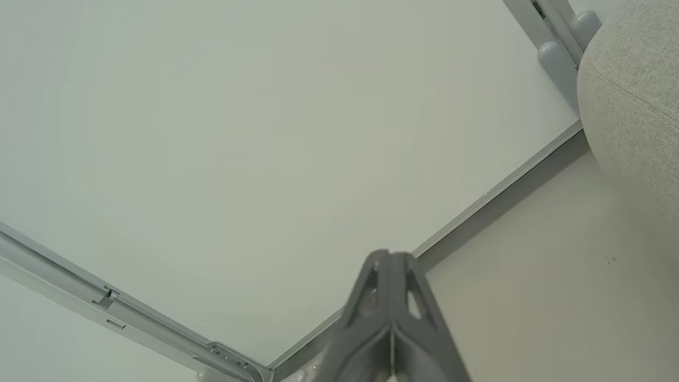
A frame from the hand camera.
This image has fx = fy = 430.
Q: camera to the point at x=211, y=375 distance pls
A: 35.7 inches
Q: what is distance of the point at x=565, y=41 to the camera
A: 26.9 inches
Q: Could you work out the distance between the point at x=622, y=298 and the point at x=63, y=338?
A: 36.6 inches
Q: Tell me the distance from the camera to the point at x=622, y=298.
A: 21.2 inches
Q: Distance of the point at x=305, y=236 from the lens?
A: 34.8 inches
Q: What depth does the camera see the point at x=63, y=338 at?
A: 30.5 inches
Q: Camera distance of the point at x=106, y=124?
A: 31.0 inches
